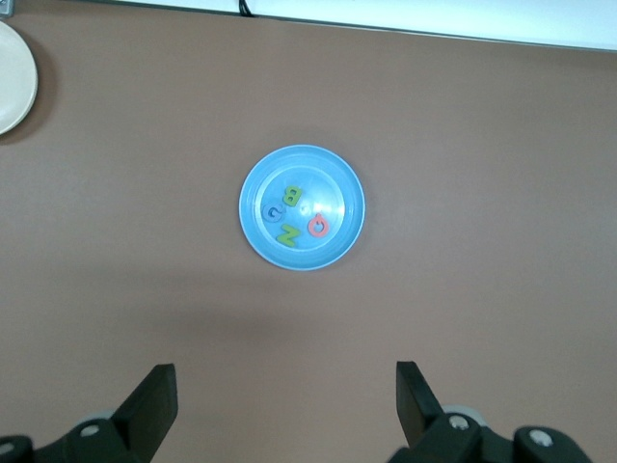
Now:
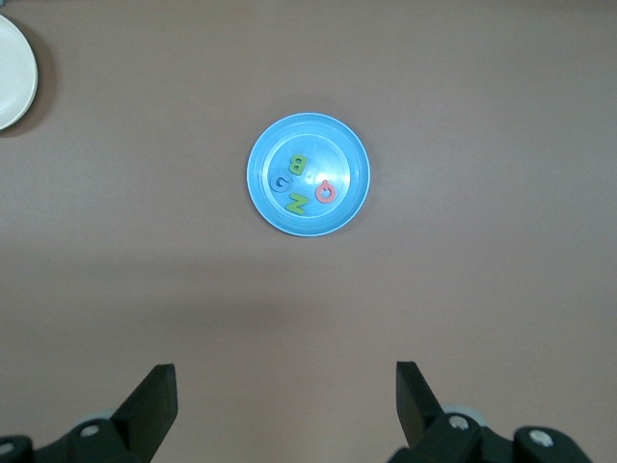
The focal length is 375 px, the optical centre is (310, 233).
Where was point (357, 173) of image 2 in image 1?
[351, 208]
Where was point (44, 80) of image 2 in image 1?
[44, 91]
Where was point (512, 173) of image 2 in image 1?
[508, 220]
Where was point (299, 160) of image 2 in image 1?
[294, 191]
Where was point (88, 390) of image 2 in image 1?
[51, 415]
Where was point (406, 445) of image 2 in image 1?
on the gripper
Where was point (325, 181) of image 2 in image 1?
[318, 215]
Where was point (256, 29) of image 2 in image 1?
[262, 59]
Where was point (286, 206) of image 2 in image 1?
[277, 238]
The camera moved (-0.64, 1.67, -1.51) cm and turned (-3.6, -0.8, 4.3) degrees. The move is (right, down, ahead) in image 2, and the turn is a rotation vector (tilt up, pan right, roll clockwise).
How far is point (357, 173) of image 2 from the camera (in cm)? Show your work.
Same point in image 1: (351, 208)
Lens distortion: small
Corrected for the turn = (351, 208) rotated by (3.6, 0.8, -4.3) degrees = (354, 181)
Disparity in y = 181 − 173 = 8 px, too small to triangulate
Depth by eye ≈ 60.9 cm
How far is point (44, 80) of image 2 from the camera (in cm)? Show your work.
Same point in image 1: (44, 91)
Lens distortion: small
Corrected for the turn = (44, 91) rotated by (3.6, 0.8, -4.3) degrees = (35, 86)
Disparity in x = 35 − 44 = -9 px, too small to triangulate
Depth by eye ≈ 62.0 cm
